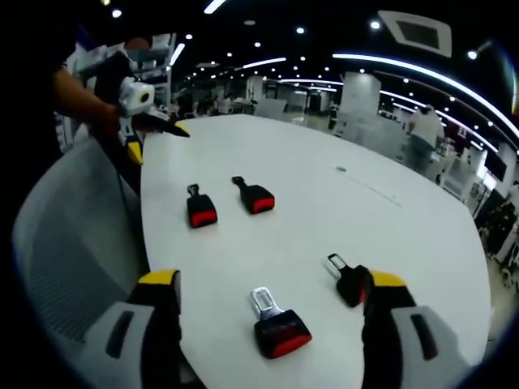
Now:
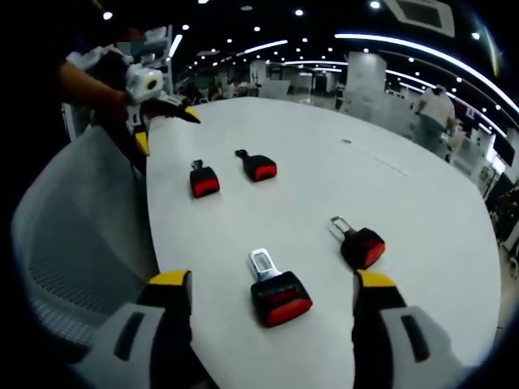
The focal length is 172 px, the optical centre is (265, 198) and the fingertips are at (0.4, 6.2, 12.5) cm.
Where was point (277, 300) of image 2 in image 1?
[280, 336]
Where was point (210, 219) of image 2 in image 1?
[208, 252]
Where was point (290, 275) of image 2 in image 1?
[292, 314]
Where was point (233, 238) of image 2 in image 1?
[233, 274]
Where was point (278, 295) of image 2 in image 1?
[281, 332]
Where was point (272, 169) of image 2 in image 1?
[270, 202]
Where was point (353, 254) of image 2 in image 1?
[349, 290]
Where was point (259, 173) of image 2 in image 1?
[257, 206]
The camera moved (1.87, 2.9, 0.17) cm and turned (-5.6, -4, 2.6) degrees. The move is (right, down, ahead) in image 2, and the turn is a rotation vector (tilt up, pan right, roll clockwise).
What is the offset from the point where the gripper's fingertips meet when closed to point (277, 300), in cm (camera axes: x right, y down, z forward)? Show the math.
In image 1: (280, 336)
Lens distortion: too large to triangulate
Depth by eye ≈ 13.2 cm
Right of the camera ≈ 1.0 cm
Down from the camera ≈ 9.0 cm
From the fingertips = (right, down, depth) − fingertips = (1.0, 9.0, 13.2) − (0.4, 6.2, 12.5) = (0.6, 2.8, 0.7) cm
Would the fingertips close on that exact spot? no
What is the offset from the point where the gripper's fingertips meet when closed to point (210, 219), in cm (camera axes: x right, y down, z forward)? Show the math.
In image 1: (208, 252)
Lens distortion: too large to triangulate
Depth by eye ≈ 24.6 cm
Right of the camera ≈ -8.2 cm
Down from the camera ≈ 3.1 cm
From the fingertips = (right, down, depth) − fingertips = (-8.2, 3.1, 24.6) − (0.4, 6.2, 12.5) = (-8.6, -3.1, 12.1) cm
Would the fingertips close on that exact spot? no
